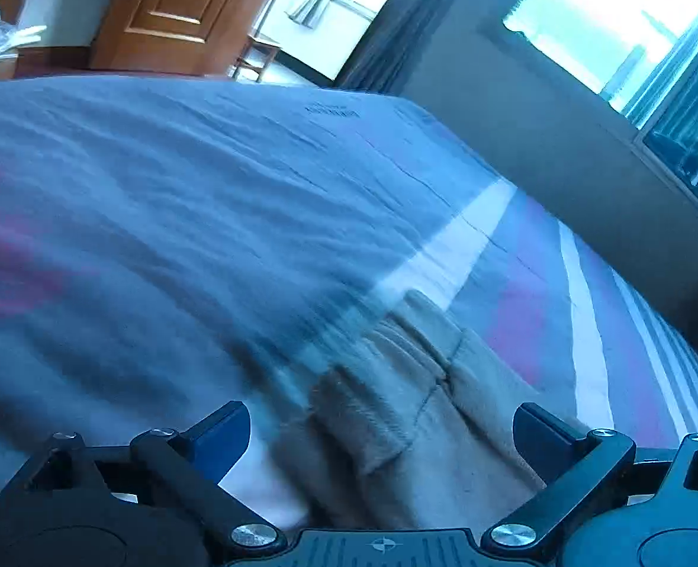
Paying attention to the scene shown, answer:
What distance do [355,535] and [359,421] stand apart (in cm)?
10.7

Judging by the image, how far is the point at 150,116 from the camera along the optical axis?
318mm

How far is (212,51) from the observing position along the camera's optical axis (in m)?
2.041

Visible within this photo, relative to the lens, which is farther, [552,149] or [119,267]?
[552,149]

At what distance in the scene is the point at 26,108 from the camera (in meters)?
0.230

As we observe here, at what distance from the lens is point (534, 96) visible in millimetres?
1655

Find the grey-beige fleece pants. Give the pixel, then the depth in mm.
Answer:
[420,402], 207 mm

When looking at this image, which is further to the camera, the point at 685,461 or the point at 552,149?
the point at 552,149

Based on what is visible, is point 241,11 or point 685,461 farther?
point 241,11

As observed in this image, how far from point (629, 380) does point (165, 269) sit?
0.535 meters

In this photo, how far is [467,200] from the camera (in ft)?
2.230

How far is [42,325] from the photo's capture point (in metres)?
0.151

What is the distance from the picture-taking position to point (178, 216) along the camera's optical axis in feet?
0.829

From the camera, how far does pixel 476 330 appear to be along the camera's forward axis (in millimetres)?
360

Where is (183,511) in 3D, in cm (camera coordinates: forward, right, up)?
(7.0, -3.1, -4.1)

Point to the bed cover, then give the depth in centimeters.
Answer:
(148, 224), 23.1 centimeters

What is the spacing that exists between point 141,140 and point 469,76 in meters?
1.746

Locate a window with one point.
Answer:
(651, 23)

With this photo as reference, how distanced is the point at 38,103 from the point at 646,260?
211.4cm

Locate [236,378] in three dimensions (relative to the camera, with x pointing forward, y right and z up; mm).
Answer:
(195, -52, -43)
